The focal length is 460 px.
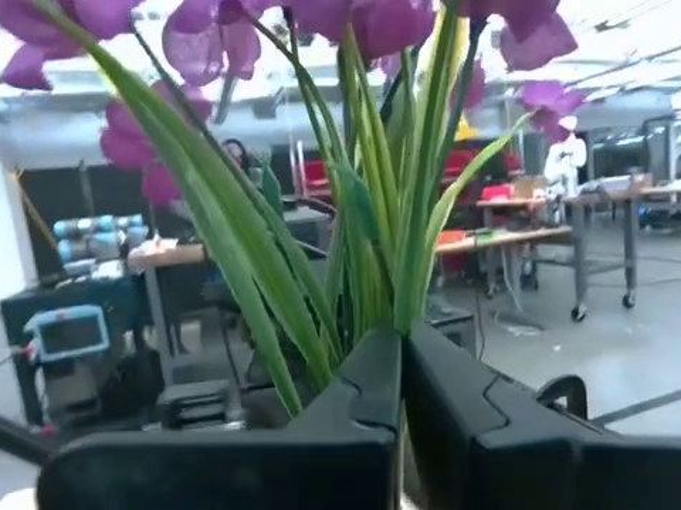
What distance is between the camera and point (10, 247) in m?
4.62

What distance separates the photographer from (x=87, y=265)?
2.33 m

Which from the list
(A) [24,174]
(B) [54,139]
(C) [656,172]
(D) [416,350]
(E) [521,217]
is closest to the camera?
(D) [416,350]

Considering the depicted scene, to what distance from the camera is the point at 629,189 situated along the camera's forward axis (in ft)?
11.51

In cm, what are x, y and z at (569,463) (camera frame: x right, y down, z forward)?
(1.9, 1.8, 3.7)

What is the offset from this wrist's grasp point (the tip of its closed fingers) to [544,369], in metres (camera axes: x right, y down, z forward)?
(1.216, 0.671, 2.606)

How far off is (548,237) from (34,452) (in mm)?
3516

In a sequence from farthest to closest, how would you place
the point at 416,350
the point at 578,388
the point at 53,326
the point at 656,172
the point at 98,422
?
1. the point at 656,172
2. the point at 98,422
3. the point at 53,326
4. the point at 578,388
5. the point at 416,350

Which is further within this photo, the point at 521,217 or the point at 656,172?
the point at 656,172

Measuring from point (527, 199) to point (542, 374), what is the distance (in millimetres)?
1630

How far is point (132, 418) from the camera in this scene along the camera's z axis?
2.42 m

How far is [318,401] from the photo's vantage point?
6.6 centimetres

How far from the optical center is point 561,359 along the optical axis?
9.241ft

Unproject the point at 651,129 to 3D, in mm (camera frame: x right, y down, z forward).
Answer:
(3504, -1412, 5004)

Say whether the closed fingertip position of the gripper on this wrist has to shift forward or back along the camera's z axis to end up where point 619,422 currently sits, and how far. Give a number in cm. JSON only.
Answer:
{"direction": "forward", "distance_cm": 194.1}

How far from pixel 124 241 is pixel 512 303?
3.02 m

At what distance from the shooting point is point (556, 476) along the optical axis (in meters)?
0.04

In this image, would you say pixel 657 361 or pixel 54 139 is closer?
pixel 657 361

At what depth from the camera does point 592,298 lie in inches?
154.78

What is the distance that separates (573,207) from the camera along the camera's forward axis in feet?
11.09

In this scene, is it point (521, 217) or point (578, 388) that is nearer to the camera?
point (578, 388)

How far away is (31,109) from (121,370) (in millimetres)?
3322

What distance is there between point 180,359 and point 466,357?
110.81 inches

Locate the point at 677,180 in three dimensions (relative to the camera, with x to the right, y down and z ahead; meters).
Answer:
(3.841, -0.848, 5.054)

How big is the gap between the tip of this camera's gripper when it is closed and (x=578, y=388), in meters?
0.68

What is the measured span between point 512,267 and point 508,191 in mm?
735

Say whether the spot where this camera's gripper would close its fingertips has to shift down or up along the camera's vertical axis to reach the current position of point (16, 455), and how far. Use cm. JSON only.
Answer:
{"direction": "down", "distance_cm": 17.9}
